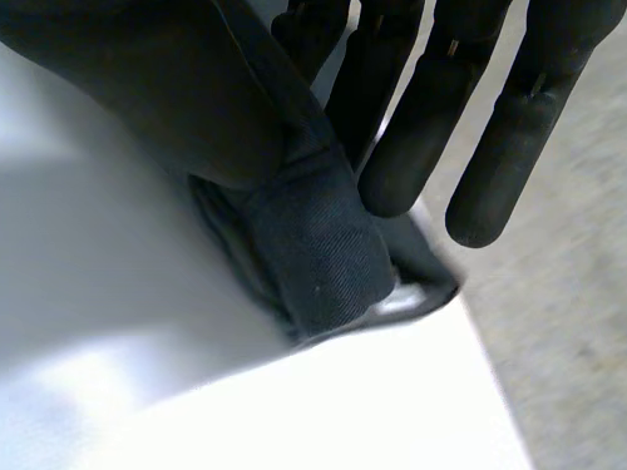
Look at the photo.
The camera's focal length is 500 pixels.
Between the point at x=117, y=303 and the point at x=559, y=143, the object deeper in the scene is the point at x=559, y=143.
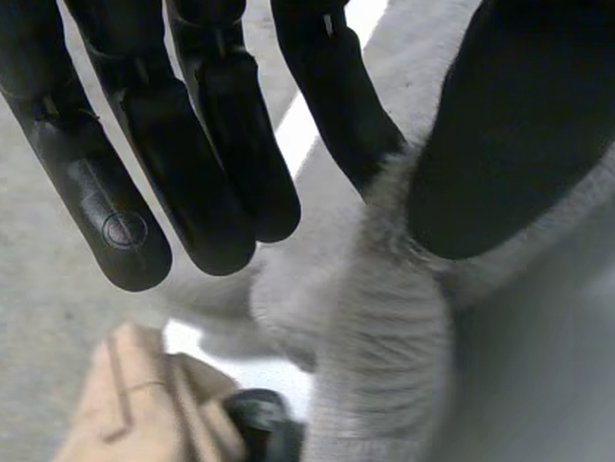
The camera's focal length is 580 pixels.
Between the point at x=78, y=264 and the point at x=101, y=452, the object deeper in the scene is the point at x=78, y=264.
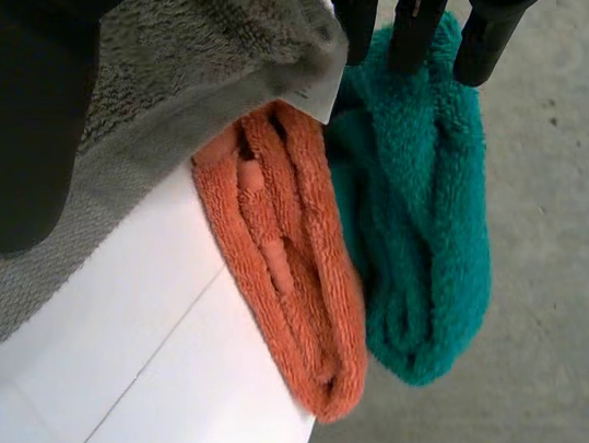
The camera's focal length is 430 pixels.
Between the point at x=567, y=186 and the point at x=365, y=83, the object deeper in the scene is the point at x=567, y=186.
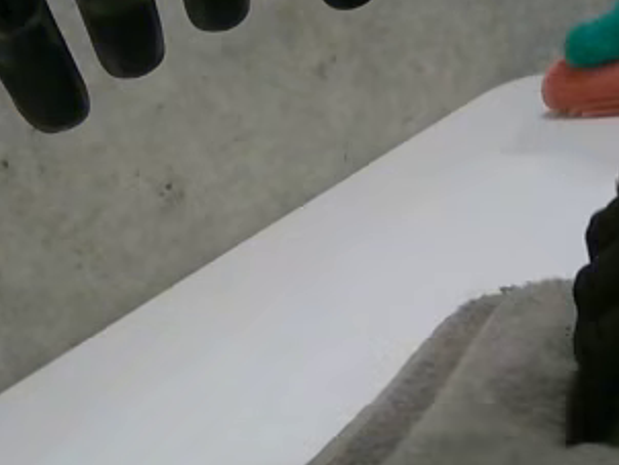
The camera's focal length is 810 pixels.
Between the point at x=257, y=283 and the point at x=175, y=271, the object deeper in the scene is the point at x=175, y=271.
